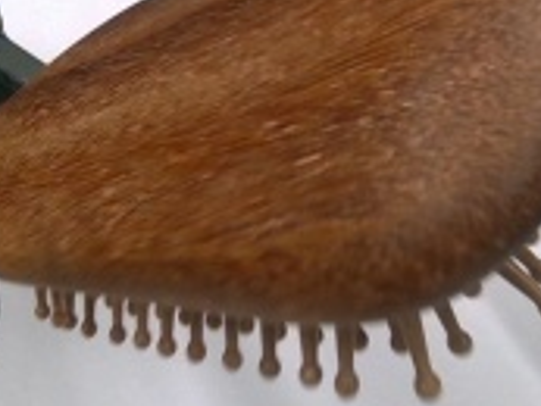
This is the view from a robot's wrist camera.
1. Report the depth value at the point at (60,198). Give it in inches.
5.2 in.
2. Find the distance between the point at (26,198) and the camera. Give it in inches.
5.4 in.
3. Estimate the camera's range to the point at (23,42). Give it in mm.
393 mm.
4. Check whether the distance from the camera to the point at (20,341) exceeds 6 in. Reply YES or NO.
YES.
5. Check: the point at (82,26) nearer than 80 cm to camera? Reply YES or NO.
YES.
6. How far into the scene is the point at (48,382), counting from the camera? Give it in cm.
24.7 cm.
